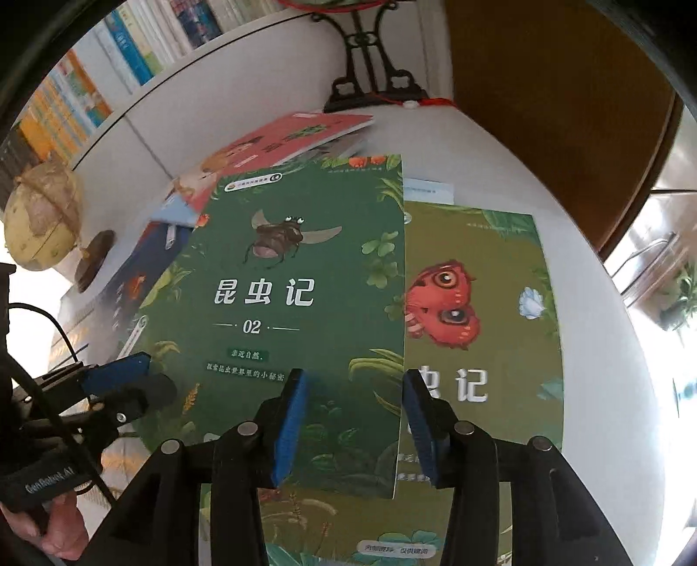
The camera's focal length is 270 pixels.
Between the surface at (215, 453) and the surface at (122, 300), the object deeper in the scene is the surface at (122, 300).
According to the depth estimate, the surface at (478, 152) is 0.218 meters from the camera.
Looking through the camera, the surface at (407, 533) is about 0.095 meters away.
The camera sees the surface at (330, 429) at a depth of 0.118 meters.
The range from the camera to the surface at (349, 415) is 0.119 meters.
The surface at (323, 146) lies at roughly 0.235 meters from the camera.
